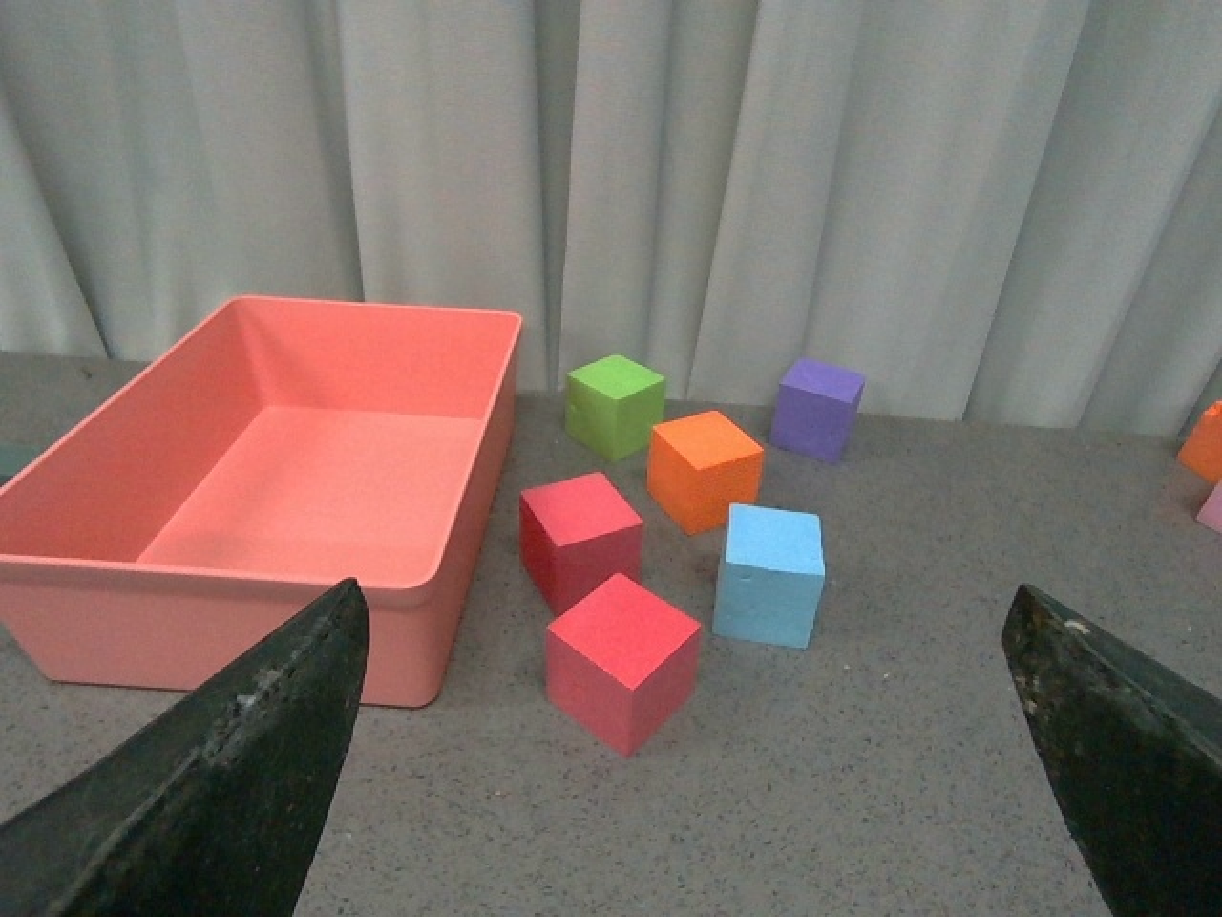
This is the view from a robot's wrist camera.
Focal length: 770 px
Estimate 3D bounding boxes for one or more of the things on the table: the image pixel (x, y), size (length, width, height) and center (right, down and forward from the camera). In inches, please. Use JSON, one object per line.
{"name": "pink cube", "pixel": [621, 660], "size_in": [2.5, 2.3, 2.4], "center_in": [0.2, 4.6, 16.2]}

